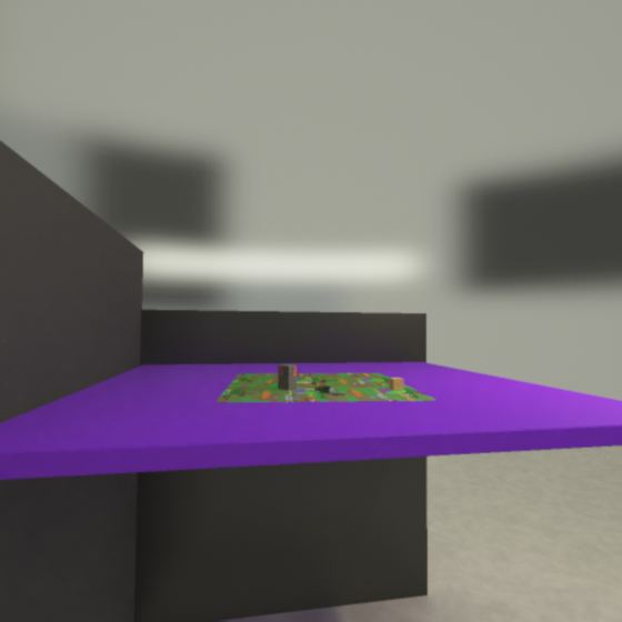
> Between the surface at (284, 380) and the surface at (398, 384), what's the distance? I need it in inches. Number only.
9.6
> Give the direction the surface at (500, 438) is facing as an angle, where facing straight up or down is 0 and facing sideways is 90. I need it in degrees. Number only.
90
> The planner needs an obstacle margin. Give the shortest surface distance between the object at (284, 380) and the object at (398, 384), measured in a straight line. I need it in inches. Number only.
8.1
